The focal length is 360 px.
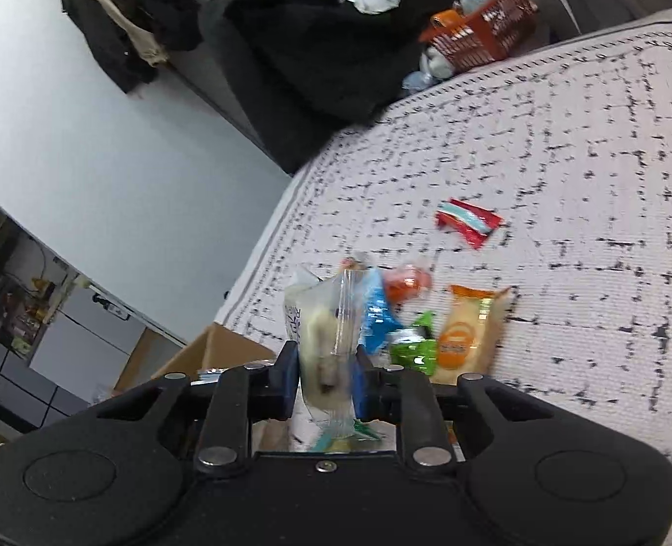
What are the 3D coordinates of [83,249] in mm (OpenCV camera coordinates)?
(-944, -80, 1131)

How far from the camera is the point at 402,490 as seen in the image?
51 mm

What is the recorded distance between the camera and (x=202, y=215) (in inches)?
56.68

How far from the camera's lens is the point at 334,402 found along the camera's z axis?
12.6 cm

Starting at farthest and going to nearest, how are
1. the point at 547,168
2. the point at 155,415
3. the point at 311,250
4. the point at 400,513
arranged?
the point at 311,250, the point at 547,168, the point at 155,415, the point at 400,513

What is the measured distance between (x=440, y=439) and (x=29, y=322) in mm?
3026

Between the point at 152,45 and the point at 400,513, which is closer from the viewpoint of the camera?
the point at 400,513

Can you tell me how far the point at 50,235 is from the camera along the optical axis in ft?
3.431

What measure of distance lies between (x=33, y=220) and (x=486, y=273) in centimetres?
144.6

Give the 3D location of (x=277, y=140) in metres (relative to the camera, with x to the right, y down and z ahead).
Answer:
(-0.102, -0.234, 0.611)

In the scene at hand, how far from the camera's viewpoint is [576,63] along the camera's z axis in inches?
10.63

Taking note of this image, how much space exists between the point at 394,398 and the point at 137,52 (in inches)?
55.62

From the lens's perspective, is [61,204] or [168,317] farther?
[168,317]

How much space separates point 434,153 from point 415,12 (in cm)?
35.0

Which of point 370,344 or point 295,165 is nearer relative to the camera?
point 370,344

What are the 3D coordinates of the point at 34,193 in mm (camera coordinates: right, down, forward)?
(-1120, -287, 992)

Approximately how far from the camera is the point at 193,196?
1414mm

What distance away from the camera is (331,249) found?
43.0 cm

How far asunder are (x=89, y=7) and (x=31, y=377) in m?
2.661

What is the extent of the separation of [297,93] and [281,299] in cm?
32.8

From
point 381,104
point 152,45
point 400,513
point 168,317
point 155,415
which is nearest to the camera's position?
point 400,513

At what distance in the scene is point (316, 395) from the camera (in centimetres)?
12.7

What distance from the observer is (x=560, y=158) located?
24.3cm
